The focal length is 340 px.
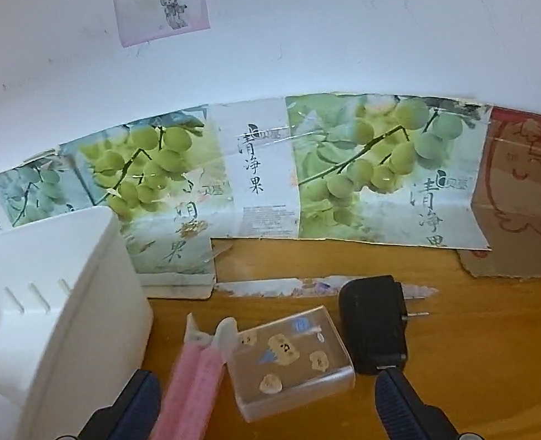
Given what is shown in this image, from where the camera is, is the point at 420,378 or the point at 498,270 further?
the point at 498,270

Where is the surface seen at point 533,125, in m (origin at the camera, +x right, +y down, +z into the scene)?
(0.214, -0.090, 0.215)

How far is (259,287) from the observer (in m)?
0.239

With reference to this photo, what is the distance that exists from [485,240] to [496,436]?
0.159 m

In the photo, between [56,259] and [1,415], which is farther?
[56,259]

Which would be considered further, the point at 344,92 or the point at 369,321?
the point at 344,92

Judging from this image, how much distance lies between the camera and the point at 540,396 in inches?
5.33

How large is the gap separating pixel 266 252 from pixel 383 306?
0.366ft

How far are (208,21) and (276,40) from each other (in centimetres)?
5.1

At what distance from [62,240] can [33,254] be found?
0.039 meters

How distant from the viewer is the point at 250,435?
0.153 meters

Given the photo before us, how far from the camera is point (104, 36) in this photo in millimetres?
224

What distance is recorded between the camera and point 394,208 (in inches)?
11.18

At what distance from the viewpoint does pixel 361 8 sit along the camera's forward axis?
198 mm

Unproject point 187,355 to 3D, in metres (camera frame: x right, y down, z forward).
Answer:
(-0.046, 0.074, 0.174)

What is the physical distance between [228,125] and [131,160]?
0.099 m

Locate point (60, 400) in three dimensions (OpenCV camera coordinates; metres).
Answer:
(-0.090, 0.072, 0.110)

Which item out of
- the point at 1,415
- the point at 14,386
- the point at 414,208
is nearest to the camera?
the point at 1,415

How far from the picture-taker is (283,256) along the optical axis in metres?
0.262

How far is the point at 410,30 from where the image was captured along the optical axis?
0.200m

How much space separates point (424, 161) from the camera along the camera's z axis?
258mm

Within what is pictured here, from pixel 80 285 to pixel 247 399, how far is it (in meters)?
0.097

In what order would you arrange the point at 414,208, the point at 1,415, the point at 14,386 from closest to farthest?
the point at 1,415 → the point at 14,386 → the point at 414,208
